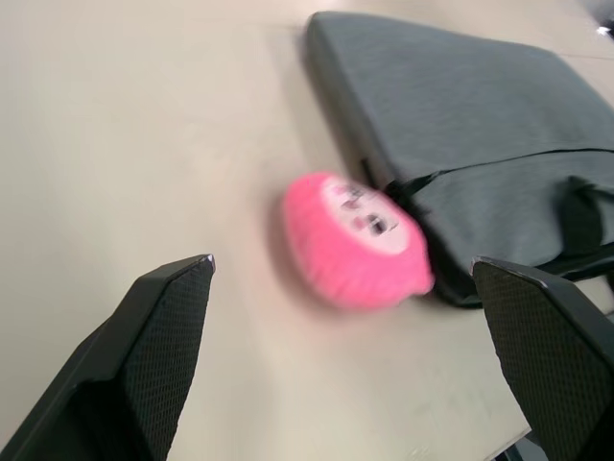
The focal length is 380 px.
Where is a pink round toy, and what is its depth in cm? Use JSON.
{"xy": [353, 242], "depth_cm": 19.7}
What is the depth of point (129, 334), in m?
0.062
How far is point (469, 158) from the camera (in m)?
0.285
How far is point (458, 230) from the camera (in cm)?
24.6
